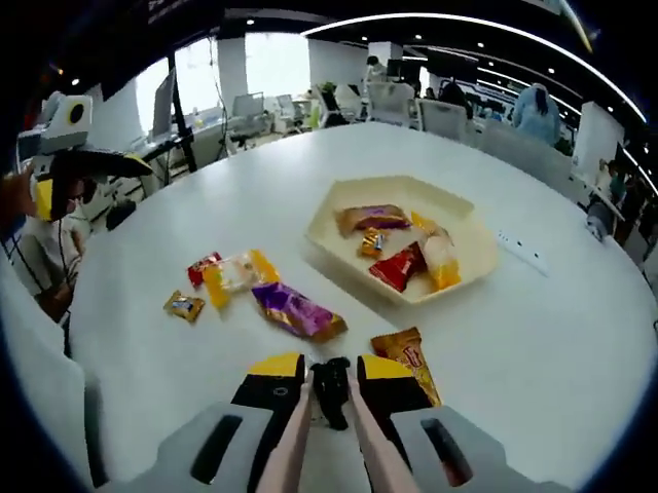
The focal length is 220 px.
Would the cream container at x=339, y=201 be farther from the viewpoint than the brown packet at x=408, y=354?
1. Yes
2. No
1.

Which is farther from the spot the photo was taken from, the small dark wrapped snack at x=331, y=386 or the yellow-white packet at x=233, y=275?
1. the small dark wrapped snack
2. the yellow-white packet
2.

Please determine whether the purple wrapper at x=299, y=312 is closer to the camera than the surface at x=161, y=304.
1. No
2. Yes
2.

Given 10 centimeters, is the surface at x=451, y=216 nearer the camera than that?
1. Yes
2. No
2.

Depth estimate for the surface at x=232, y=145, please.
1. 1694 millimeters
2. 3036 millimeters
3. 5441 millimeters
1.

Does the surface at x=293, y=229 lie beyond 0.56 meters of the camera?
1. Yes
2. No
2.

